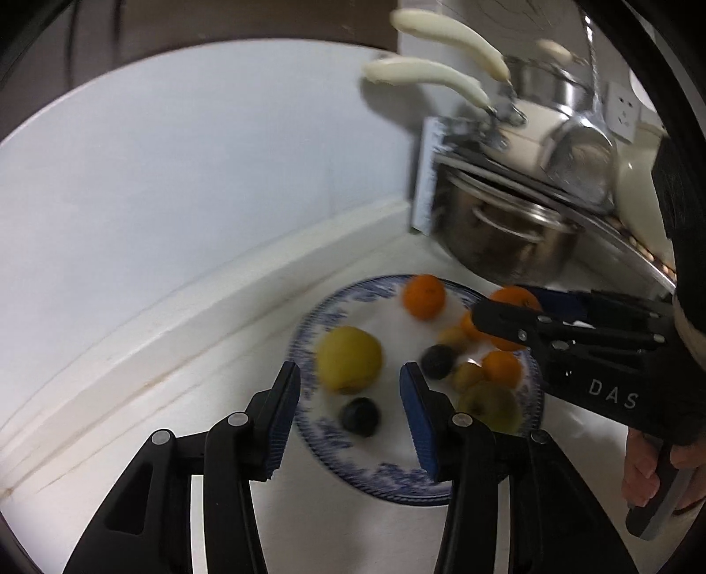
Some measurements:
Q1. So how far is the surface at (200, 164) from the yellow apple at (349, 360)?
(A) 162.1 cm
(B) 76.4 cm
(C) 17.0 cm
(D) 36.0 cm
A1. (C)

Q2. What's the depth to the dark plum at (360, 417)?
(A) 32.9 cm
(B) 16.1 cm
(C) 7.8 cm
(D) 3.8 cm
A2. (B)

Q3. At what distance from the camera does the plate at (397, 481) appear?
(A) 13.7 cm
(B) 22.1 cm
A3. (A)

